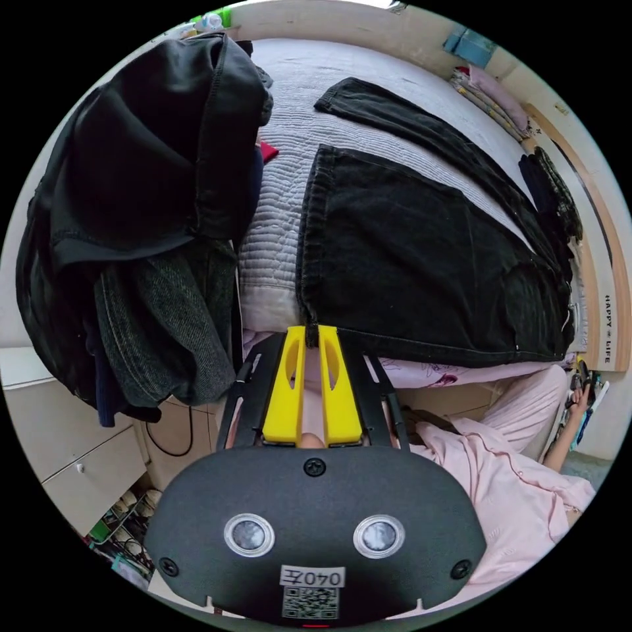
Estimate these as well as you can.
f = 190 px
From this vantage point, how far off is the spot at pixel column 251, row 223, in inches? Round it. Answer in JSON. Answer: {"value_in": 8}
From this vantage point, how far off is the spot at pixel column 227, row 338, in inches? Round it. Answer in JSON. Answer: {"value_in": 7}
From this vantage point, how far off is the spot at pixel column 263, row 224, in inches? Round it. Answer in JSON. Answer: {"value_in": 8}
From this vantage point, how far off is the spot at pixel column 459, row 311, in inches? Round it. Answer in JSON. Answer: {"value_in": 10}
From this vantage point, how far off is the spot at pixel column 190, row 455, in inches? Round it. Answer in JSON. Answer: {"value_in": 27}
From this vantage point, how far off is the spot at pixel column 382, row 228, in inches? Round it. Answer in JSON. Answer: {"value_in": 9}
